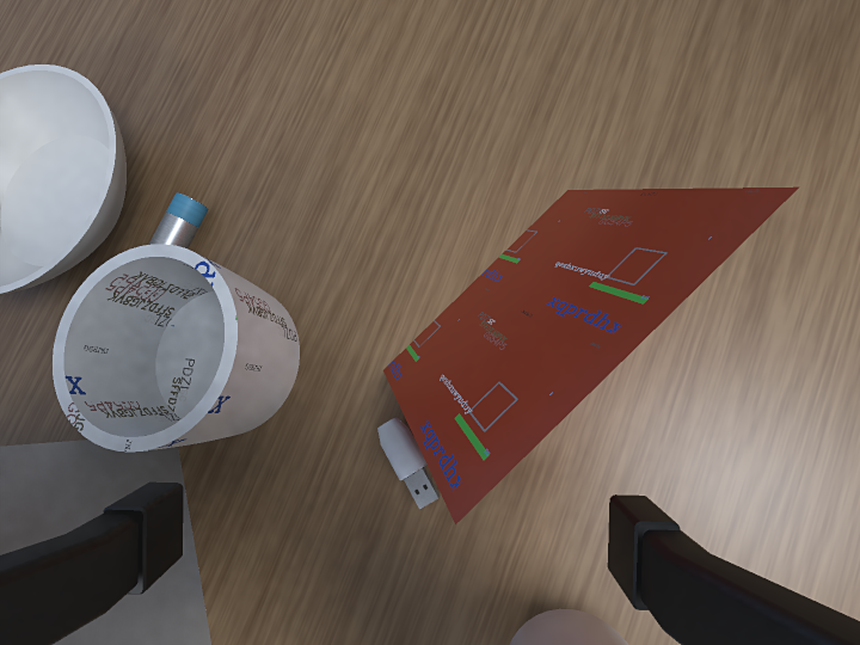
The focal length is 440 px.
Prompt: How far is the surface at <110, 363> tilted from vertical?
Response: 2 degrees.

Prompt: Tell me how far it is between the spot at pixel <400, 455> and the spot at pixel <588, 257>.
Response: 0.09 metres.

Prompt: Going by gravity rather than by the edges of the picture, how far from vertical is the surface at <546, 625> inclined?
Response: 5 degrees.

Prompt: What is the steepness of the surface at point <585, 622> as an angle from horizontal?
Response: 85 degrees.

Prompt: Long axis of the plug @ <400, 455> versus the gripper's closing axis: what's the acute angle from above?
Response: 58 degrees.

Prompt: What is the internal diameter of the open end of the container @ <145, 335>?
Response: 0.06 metres.

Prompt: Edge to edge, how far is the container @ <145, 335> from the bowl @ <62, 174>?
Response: 0.03 metres.

